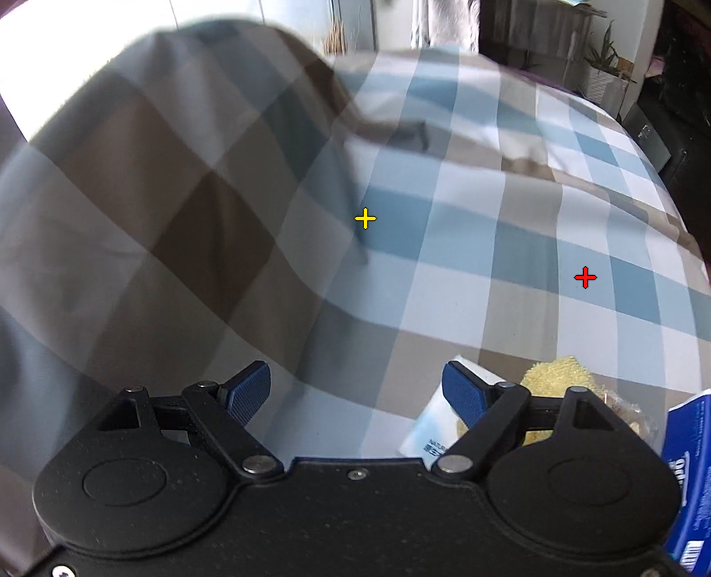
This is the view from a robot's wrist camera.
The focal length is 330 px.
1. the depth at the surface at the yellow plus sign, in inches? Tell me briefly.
Maybe 11.5in.
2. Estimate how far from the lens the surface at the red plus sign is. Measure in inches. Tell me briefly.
Roughly 9.8in.
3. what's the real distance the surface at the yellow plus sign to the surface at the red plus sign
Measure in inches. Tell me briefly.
It comes to 8.3in.
